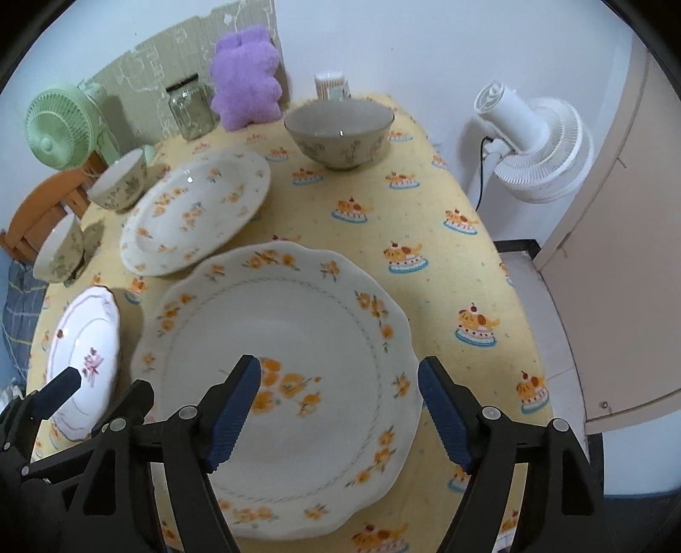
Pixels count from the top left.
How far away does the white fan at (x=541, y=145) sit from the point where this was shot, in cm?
It's about 35.2 centimetres away.
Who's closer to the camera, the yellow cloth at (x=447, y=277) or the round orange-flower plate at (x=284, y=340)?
Going with the round orange-flower plate.
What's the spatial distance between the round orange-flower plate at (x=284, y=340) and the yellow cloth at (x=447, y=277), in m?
Estimated: 0.145 metres.
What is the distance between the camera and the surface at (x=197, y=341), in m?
It's roughly 0.181 metres from the lens.
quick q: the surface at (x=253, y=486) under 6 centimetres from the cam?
No
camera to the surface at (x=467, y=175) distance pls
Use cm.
About 67.5 centimetres from the camera.
